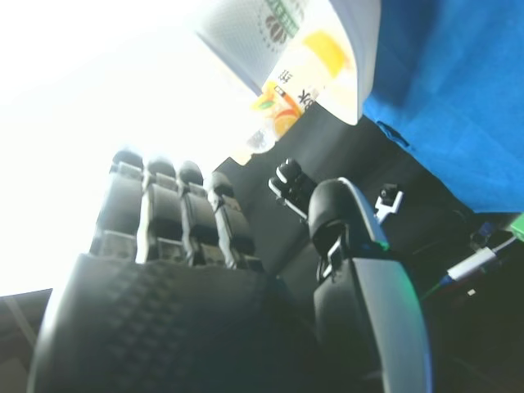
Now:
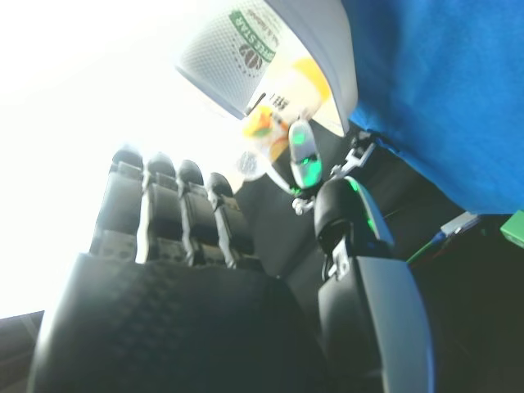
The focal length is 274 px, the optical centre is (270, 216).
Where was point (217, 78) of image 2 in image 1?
[240, 49]
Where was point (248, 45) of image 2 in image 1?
[274, 17]
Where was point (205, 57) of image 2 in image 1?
[229, 26]
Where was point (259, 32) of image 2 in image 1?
[287, 4]
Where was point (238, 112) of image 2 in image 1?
[257, 88]
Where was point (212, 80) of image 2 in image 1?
[235, 51]
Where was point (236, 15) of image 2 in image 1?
out of view
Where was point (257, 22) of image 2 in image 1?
out of view
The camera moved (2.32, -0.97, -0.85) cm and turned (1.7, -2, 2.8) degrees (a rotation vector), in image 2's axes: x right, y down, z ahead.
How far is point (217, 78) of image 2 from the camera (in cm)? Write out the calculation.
In image 1: (240, 49)
Lens distortion: small
Corrected for the turn = (240, 49) rotated by (-1.7, 2, -2.8) degrees = (242, 62)
Disparity in x = 242 − 217 = 25 px
Pixels from centre = 242 − 270 = -28 px
Depth = (focal length × move right − pixels from centre × move ahead) ÷ disparity = (274 × 2.32 − (-28) × (-0.85)) ÷ 25 = (635.68 − 23.8) ÷ 25 = 611.88 ÷ 25 = 24.5 cm
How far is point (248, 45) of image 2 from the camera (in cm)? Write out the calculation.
In image 1: (274, 17)
Lens distortion: small
Corrected for the turn = (274, 17) rotated by (-1.7, 2, -2.8) degrees = (274, 29)
Disparity in x = 274 − 248 = 26 px
Pixels from centre = 274 − 270 = 4 px
Depth = (focal length × move right − pixels from centre × move ahead) ÷ disparity = (274 × 2.32 − 4 × (-0.85)) ÷ 26 = (635.68 − (-3.4)) ÷ 26 = 639.08 ÷ 26 = 24.6 cm
